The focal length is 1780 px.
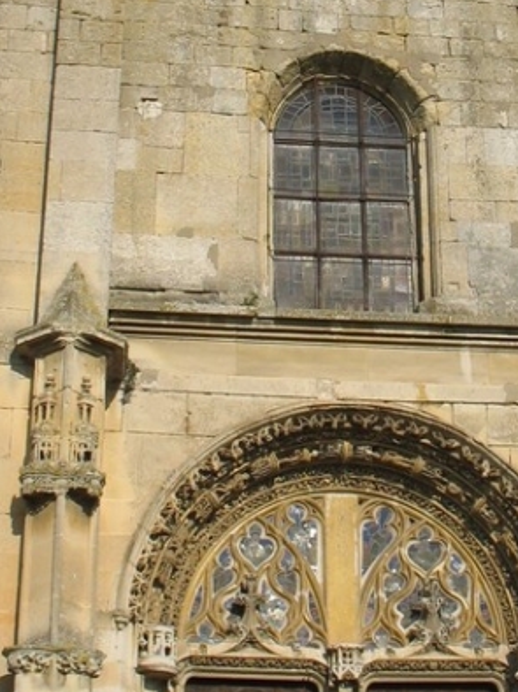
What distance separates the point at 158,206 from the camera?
45.2 ft

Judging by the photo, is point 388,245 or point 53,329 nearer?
point 53,329

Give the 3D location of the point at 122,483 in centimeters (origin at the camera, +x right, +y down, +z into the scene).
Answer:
(-96, 96, 1270)

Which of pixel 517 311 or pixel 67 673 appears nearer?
pixel 67 673

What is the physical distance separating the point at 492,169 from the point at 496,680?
4.02 meters

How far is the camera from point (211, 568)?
13.1m

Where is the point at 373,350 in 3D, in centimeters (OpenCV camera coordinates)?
(85, 3, 1334)

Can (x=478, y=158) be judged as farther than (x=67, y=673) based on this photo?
Yes

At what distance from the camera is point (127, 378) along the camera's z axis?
42.4 ft

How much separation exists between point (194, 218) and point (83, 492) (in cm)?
279

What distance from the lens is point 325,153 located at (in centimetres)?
1458

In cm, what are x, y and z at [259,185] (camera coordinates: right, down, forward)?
(0, -127, 1407)

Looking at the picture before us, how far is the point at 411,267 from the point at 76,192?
2922 mm

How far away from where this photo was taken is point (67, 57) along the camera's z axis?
13441 mm

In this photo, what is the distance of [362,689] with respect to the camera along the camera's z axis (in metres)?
12.9

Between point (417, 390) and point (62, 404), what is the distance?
109 inches

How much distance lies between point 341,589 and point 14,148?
4.04 m

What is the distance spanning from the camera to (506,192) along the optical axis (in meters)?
14.2

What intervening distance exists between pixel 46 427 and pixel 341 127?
413 centimetres

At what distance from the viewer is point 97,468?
12088mm

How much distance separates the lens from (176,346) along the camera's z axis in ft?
43.1
